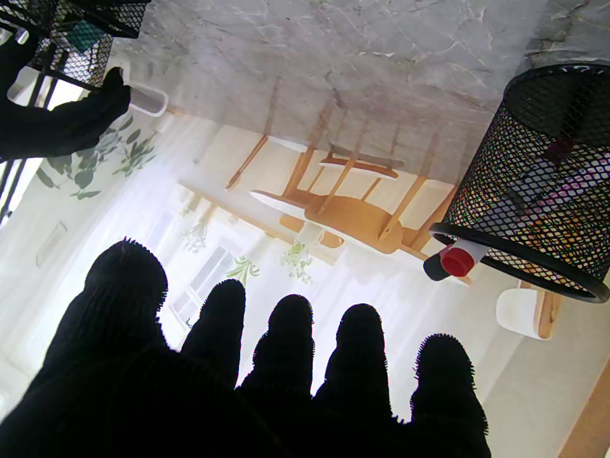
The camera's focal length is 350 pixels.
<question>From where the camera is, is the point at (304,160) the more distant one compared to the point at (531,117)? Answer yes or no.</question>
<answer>Yes</answer>
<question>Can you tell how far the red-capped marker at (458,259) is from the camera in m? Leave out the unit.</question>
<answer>0.180</answer>
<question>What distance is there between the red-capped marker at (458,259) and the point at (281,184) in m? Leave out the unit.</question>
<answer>0.498</answer>
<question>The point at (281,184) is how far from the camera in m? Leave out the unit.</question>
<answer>0.653</answer>
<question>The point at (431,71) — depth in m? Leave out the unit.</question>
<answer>0.236</answer>
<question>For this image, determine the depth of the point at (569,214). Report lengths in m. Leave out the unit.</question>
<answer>0.176</answer>
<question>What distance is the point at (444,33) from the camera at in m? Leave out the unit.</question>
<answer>0.195</answer>
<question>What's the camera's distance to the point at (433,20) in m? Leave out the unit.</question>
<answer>0.189</answer>
